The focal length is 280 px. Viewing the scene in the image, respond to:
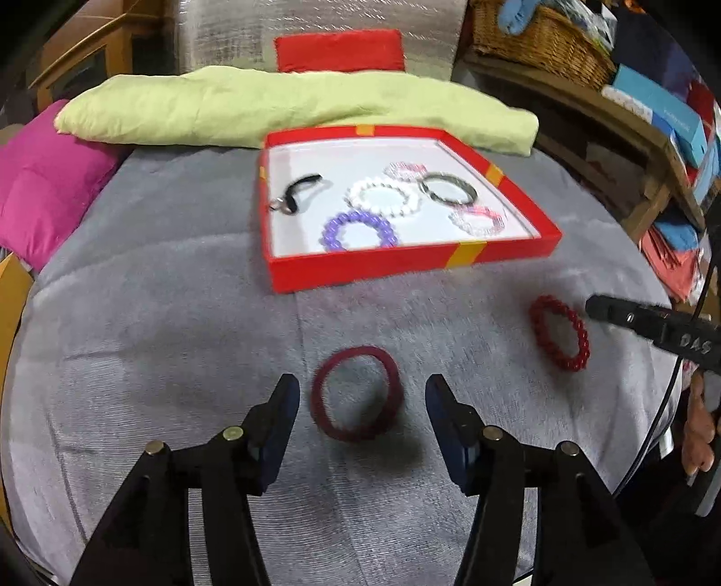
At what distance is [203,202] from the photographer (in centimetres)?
24.4

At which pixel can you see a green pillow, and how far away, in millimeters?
(288, 110), 306 millimeters

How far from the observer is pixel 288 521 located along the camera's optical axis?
102mm

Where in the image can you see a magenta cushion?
[45, 180]

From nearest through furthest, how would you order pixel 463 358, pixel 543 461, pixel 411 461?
pixel 543 461
pixel 411 461
pixel 463 358

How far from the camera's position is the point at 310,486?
11.3 cm

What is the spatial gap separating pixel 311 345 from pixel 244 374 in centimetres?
4.3

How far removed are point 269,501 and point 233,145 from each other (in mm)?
425

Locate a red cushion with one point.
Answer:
(340,50)

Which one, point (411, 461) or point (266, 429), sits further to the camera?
point (411, 461)

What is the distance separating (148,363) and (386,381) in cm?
15.1

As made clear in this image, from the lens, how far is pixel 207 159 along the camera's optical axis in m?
0.31

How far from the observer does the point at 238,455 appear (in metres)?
0.07

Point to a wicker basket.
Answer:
(540, 36)

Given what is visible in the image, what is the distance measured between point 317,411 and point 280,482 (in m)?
0.04

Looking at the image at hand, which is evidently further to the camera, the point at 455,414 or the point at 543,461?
the point at 455,414

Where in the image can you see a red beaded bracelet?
(560, 333)

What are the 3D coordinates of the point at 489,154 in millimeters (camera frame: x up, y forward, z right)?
(285, 412, 239)

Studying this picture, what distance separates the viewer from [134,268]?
0.18m

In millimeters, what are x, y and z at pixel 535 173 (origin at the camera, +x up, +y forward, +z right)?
(261, 405, 336)

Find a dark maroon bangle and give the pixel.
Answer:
(356, 392)

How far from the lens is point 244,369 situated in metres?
0.14

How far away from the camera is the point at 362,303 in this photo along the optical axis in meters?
0.18
